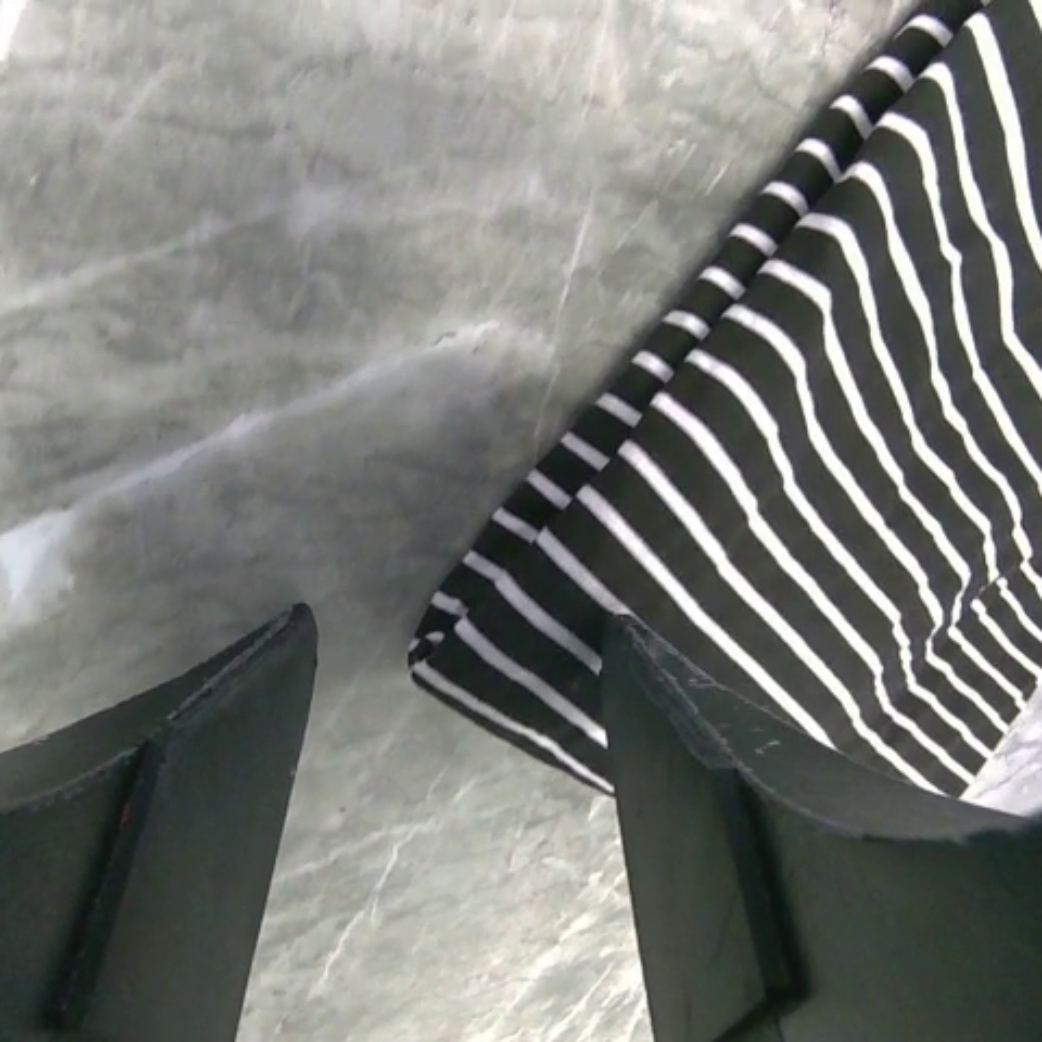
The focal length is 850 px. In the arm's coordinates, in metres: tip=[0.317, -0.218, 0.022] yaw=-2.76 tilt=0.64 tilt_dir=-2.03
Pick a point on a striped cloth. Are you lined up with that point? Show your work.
Striped cloth: at (869, 476)
Where the gripper would land if lowered straight down: (417, 591)
Gap right in the image ≈ 0.103 m
Gap up in the image ≈ 0.008 m
Image right, in the arm's axes = (cos(yaw), sin(yaw)) = (cos(-2.76), sin(-2.76)) = (-0.928, -0.372)
Image up, in the arm's axes = (-sin(yaw), cos(yaw)) = (0.372, -0.928)
Move = gap right × image right + gap up × image up = 0.103 × (-0.928, -0.372) + 0.008 × (0.372, -0.928) = (-0.093, -0.046) m
New position = tip + move = (0.317, -0.218) + (-0.093, -0.046) = (0.224, -0.264) m
Distance to move = √((-0.093)² + (-0.046)²) = 0.104 m
Lined up (within 0.02 m)? 0.104 ≥ 0.02, so no
